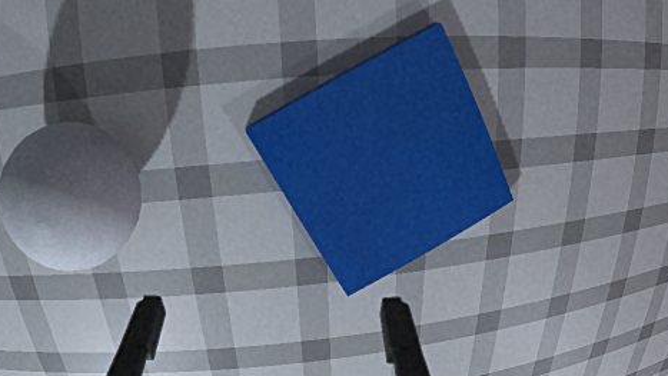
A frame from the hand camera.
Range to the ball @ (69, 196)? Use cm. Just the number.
14.6
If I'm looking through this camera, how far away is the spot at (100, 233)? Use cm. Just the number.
15.7
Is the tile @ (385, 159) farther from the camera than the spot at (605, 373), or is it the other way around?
spot at (605, 373)
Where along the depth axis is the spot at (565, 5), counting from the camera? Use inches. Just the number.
8.3
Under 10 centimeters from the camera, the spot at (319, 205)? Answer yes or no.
no
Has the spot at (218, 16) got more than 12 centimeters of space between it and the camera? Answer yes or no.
yes
